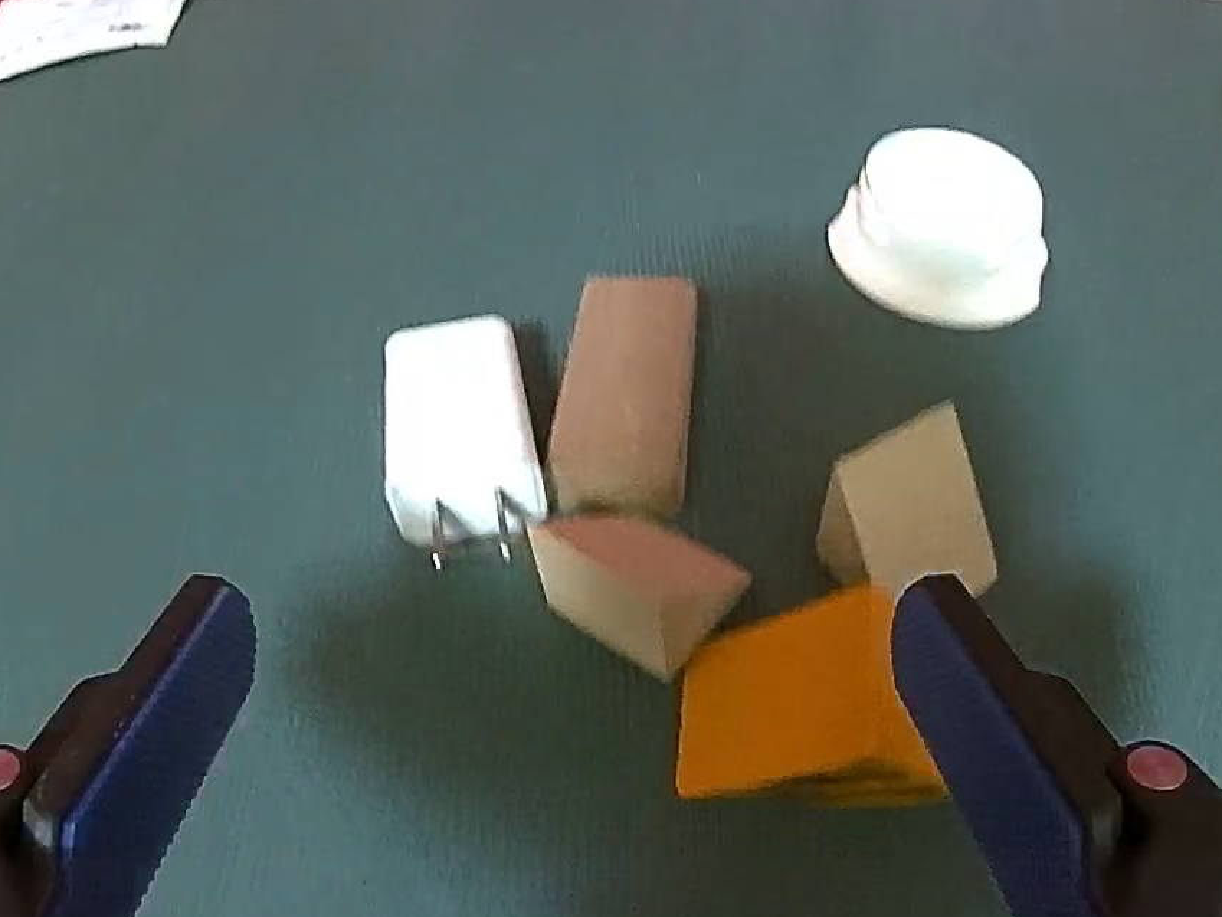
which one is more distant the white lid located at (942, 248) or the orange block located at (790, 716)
white lid

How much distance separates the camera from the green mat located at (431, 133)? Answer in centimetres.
29.7

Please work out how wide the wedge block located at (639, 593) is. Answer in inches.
0.9

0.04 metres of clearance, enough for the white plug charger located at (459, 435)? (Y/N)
Y

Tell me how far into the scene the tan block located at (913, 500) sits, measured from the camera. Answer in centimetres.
15.4

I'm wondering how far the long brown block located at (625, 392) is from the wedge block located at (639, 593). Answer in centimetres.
5.4

